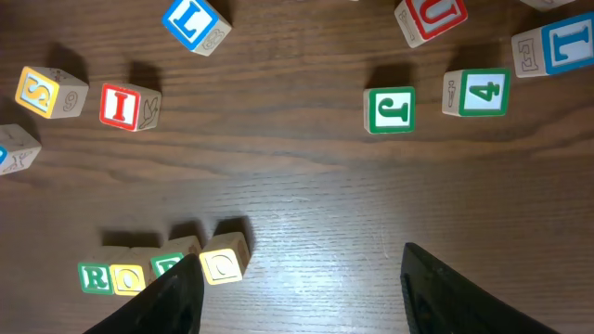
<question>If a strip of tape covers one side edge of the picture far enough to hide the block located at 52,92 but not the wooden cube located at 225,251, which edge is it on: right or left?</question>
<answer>left</answer>
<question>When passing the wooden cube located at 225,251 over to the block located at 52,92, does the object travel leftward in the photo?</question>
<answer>yes</answer>
